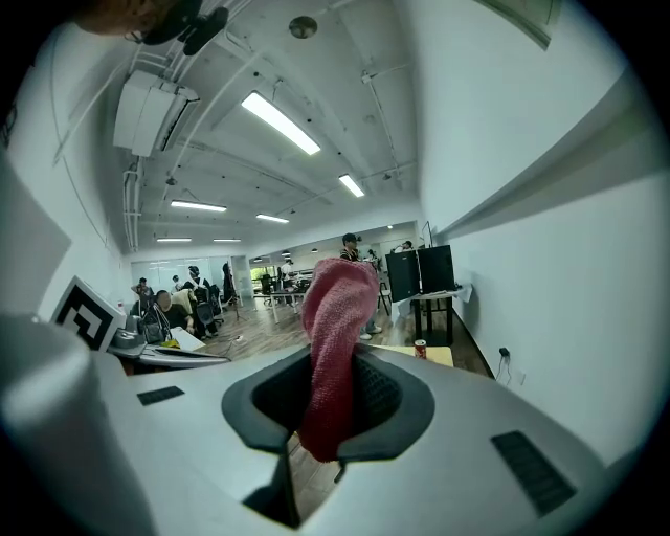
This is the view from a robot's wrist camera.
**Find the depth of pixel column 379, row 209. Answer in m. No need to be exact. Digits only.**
4.6

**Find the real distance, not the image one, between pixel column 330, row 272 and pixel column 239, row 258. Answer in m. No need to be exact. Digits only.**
6.5

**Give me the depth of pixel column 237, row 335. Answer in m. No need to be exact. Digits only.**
3.0

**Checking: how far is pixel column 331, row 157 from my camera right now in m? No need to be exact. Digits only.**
2.9

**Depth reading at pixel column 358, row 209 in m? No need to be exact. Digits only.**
4.8

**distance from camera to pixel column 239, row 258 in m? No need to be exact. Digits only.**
5.5

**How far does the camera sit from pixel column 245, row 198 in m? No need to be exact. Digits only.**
4.0

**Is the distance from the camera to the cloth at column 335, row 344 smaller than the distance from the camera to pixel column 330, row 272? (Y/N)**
Y.

